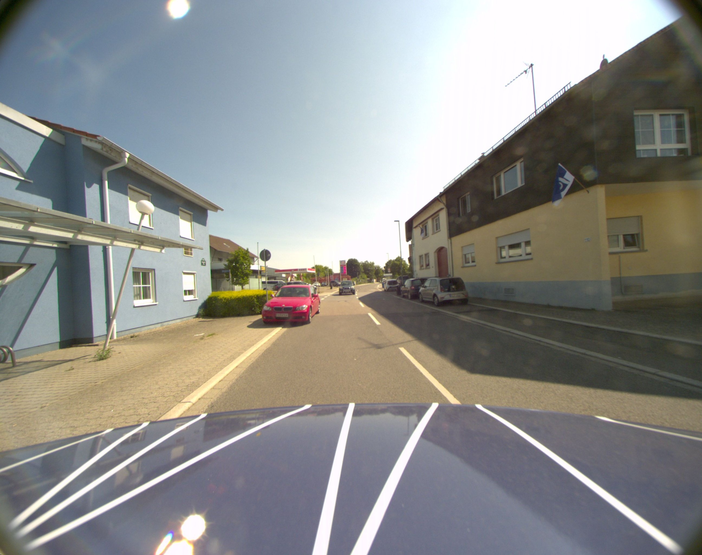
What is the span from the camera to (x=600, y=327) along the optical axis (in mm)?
6716

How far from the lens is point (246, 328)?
9.15 meters

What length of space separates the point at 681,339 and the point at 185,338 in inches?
500

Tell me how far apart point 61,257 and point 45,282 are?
2.56ft

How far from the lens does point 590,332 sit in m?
6.42

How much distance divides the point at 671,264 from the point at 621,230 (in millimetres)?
2083

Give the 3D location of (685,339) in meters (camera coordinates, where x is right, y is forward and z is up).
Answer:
(7.10, 5.26, -1.26)

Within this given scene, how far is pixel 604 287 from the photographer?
7.98m

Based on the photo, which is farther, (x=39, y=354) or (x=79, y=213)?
(x=79, y=213)

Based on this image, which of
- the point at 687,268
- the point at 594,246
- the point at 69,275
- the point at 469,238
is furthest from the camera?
the point at 469,238

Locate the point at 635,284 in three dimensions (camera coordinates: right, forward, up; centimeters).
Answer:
(1082, 942, -17)

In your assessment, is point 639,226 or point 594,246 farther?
point 639,226

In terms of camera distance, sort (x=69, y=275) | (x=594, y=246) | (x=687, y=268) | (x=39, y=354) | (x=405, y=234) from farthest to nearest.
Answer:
(x=405, y=234) → (x=687, y=268) → (x=594, y=246) → (x=69, y=275) → (x=39, y=354)

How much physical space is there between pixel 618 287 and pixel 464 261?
750 cm

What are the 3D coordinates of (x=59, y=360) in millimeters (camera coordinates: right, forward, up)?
(-7032, 5920, -1917)

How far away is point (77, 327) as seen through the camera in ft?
22.0

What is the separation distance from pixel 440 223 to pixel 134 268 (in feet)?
59.8

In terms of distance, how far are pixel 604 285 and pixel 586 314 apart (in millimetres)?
1117

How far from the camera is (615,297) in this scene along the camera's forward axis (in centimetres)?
950

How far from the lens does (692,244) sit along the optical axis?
30.4 feet

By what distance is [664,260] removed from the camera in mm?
9342

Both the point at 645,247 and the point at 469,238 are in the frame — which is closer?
the point at 645,247

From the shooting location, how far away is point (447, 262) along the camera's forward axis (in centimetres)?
1907
